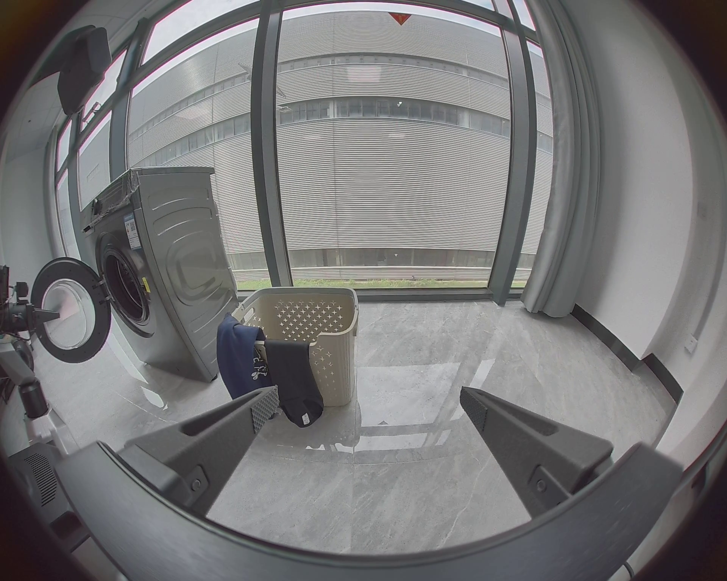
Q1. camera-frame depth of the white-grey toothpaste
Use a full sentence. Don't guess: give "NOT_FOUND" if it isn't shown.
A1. NOT_FOUND

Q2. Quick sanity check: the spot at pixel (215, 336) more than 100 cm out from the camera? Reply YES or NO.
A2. NO

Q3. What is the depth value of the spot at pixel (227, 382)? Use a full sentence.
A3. The estimated depth of the spot at pixel (227, 382) from the camera is 47.7 cm.

